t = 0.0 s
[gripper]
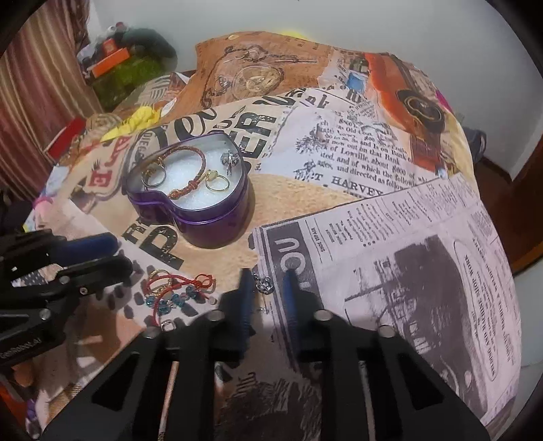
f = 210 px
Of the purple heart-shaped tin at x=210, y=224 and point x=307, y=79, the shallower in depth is the purple heart-shaped tin at x=210, y=224.
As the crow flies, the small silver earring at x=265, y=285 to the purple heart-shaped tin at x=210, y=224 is 50 millimetres.
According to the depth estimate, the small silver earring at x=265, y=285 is 122 millimetres from the camera.
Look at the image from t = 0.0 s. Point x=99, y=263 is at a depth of 96 millimetres.
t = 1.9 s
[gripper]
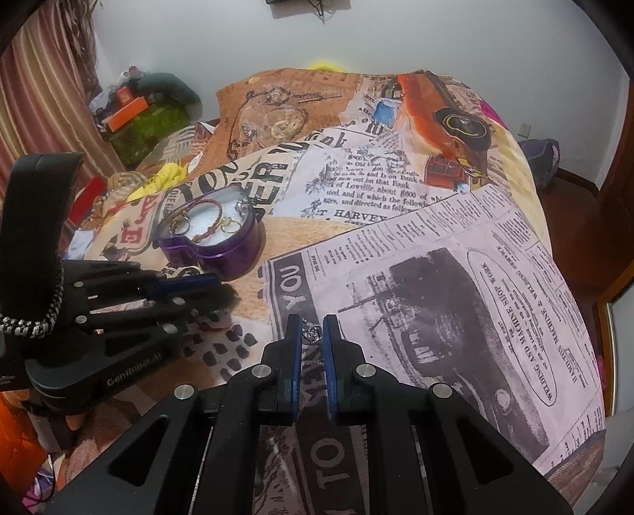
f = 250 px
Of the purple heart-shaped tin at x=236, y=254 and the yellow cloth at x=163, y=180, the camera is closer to the purple heart-shaped tin.
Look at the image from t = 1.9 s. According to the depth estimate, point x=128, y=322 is 94 millimetres from the camera.
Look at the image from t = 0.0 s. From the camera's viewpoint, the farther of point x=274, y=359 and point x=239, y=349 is point x=274, y=359.
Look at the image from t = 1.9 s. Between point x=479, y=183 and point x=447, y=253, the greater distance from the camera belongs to point x=479, y=183.
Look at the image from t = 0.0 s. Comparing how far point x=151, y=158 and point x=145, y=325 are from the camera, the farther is point x=151, y=158.
